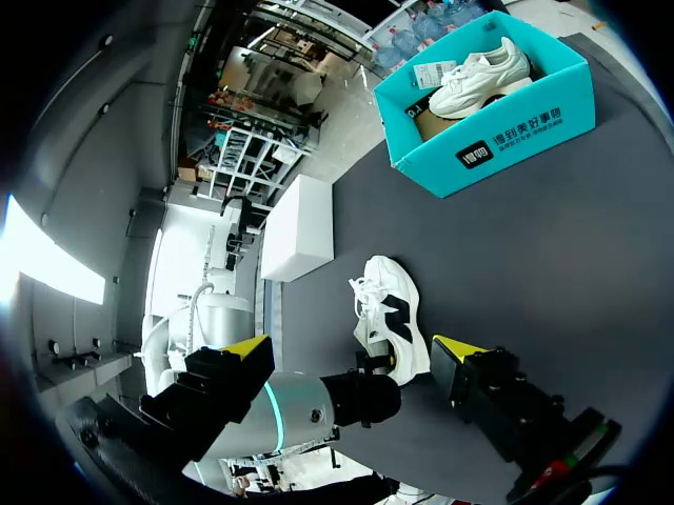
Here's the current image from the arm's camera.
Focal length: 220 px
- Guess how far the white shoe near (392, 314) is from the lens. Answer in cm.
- It's 40.9 cm away.
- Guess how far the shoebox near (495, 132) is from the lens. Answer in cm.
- It's 24.1 cm away.
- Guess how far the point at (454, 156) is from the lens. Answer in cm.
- It's 30.6 cm away.
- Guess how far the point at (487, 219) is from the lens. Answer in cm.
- It's 34.7 cm away.
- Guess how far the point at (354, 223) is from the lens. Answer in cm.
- It's 66.9 cm away.
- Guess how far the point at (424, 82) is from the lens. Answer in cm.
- It's 39.4 cm away.
